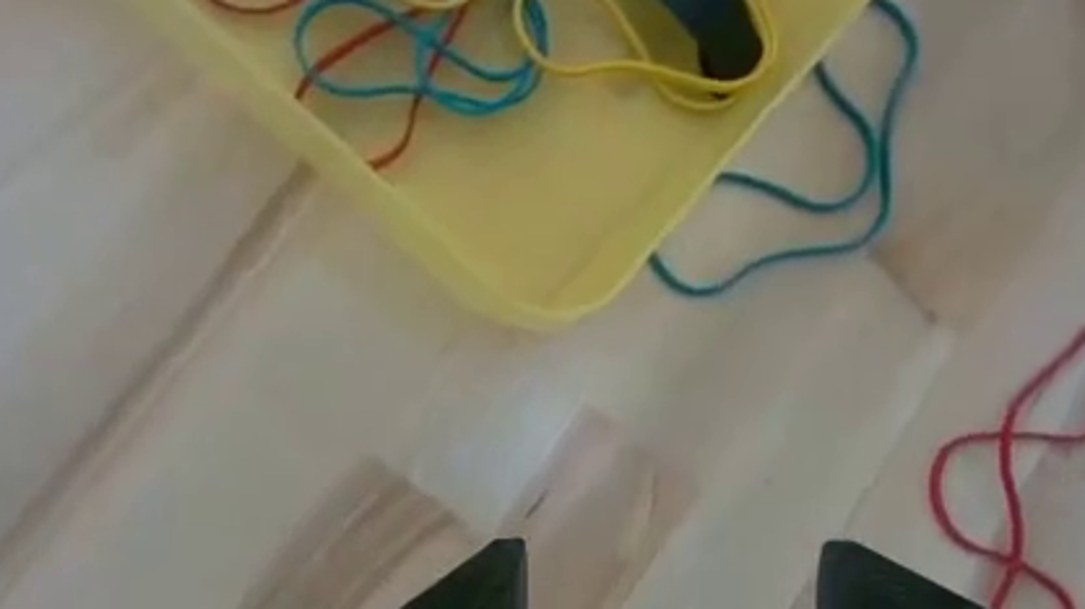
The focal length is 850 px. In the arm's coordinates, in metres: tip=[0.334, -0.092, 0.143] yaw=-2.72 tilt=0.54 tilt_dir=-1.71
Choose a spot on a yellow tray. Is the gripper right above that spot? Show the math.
Yellow tray: pixel (532, 199)
Spot straight below the gripper: (495, 542)
Offset right in the picture ~ 0.010 m
Offset up in the picture ~ 0.098 m
Picture right, in the arm's axes = (cos(yaw), sin(yaw)) = (cos(-2.72), sin(-2.72)) = (-0.912, -0.409)
Picture up, in the arm's axes = (-sin(yaw), cos(yaw)) = (0.409, -0.912)
Move = offset right * picture right + offset up * picture up = 0.010 * (-0.912, -0.409) + 0.098 * (0.409, -0.912) = (0.031, -0.093) m
Goal = tip + move = (0.334, -0.092) + (0.031, -0.093) = (0.365, -0.185) m
Length of the move = sqrt(0.031**2 + (-0.093)**2) = 0.098 m
Lined up (within 0.02 m)? 0.098 >= 0.02, so no
